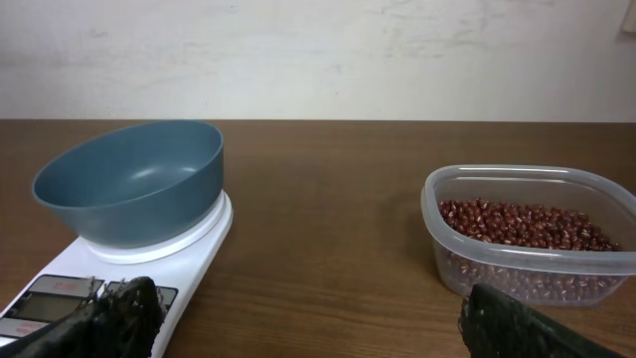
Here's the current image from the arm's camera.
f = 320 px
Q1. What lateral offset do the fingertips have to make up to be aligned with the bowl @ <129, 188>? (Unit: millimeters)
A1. Left by 213 millimeters.

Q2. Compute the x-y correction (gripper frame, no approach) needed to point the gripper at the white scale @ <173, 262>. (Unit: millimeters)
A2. Left by 132 millimeters and down by 122 millimeters.

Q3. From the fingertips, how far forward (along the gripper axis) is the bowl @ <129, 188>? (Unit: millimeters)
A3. Roughly 255 millimeters.

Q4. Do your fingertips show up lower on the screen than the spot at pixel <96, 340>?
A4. No.

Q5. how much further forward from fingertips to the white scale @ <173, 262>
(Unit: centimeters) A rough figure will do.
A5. Roughly 17 centimeters.

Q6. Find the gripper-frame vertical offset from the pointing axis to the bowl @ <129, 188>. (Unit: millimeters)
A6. Down by 91 millimeters.

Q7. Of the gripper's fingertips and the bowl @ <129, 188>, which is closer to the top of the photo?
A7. The bowl @ <129, 188>.

